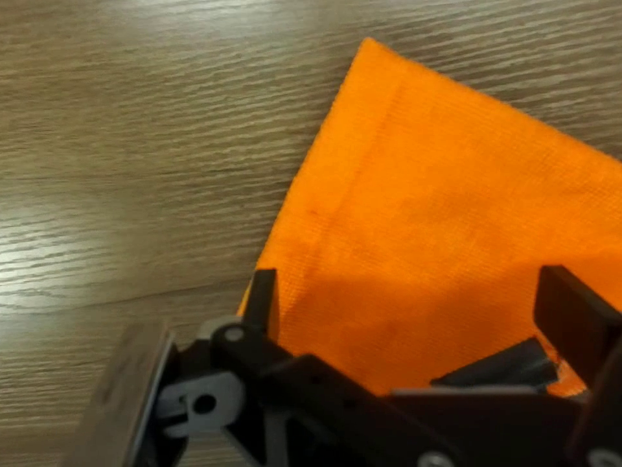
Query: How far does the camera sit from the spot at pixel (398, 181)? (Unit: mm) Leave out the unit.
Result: 192
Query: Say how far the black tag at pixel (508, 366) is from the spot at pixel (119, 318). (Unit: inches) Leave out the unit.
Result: 7.5
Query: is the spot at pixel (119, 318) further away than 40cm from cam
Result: No
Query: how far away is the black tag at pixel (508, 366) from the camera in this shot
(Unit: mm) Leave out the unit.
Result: 171
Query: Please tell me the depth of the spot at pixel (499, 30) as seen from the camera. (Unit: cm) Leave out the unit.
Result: 18.9
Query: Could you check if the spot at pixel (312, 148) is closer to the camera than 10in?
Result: Yes
